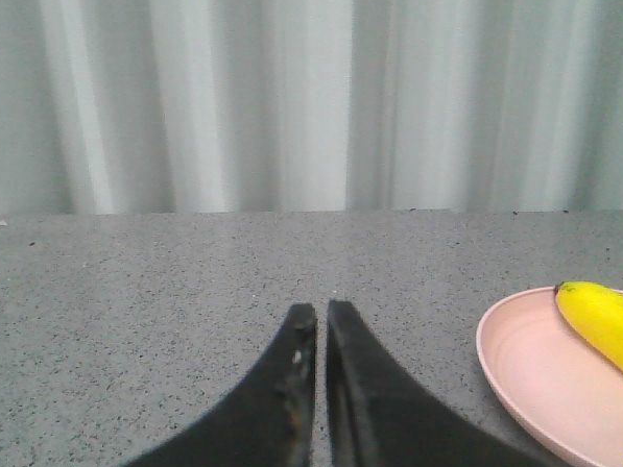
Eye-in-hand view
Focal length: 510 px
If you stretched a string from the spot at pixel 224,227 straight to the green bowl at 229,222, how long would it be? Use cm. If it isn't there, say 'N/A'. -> N/A
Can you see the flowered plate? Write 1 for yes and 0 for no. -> 0
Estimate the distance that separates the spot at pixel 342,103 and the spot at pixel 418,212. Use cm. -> 17.3
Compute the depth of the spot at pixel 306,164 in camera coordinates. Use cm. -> 64.6
